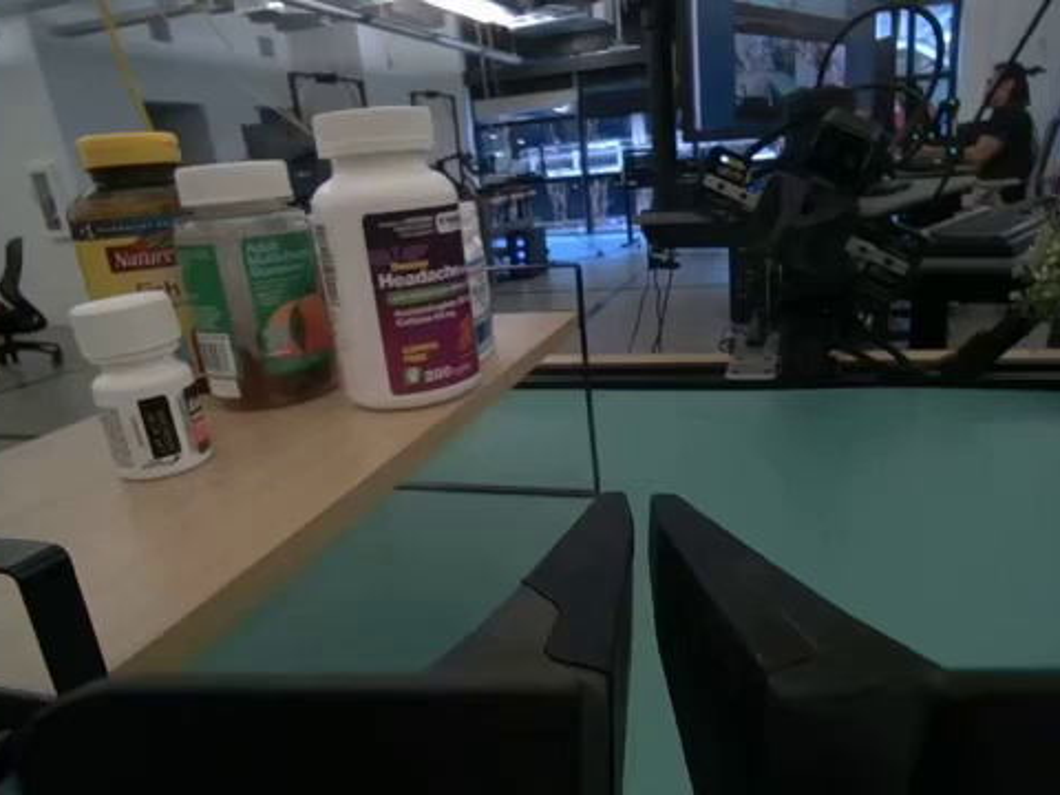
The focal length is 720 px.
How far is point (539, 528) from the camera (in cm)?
51.4
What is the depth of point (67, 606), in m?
0.152
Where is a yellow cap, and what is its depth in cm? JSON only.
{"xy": [111, 151], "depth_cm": 35.1}
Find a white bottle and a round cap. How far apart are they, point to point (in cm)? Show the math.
White bottle: at (385, 213), depth ≈ 29.5 cm
Round cap: at (365, 131), depth ≈ 29.3 cm
Difference across the image ≈ 3.4 cm
Depth difference = 29.5 - 29.3 = 0.2 cm
Total distance = √(difference across the image² + depth difference²) = √(3.4² + 0.2²) = 3.4 cm
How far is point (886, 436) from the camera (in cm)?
60.8
